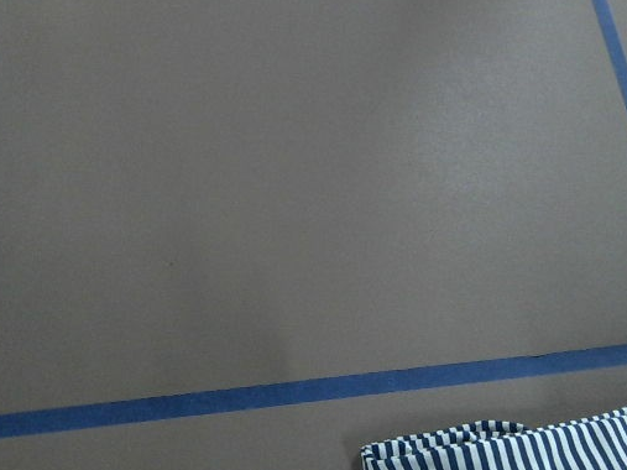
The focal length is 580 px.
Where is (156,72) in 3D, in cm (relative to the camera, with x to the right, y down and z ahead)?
(-8.5, -8.8, 31.4)

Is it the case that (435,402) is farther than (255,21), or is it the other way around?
(255,21)

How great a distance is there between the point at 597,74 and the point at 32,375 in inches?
13.19

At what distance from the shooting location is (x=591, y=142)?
31.1 centimetres

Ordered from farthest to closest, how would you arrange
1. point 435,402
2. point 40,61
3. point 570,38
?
point 570,38
point 40,61
point 435,402

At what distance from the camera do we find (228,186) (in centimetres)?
29.5

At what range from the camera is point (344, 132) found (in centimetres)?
30.7

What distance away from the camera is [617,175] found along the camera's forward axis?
30.7cm

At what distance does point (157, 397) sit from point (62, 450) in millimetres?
44

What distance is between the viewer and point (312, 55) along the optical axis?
321mm

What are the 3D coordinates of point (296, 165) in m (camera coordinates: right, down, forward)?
(-0.009, -0.036, 0.300)

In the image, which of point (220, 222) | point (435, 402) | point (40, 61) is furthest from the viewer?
point (40, 61)

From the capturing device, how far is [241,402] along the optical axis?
0.859 feet

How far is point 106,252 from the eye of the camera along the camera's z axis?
28.2 cm

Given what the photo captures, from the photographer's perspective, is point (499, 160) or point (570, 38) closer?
point (499, 160)

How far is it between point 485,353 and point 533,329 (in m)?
0.028

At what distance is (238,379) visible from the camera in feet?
0.872

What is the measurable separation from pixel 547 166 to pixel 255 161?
0.157 m

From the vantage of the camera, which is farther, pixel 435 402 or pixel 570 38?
pixel 570 38

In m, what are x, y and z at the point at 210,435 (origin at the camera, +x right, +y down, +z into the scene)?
(-0.045, 0.089, 0.257)

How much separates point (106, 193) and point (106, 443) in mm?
117

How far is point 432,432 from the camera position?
261mm

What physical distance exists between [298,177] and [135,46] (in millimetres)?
118
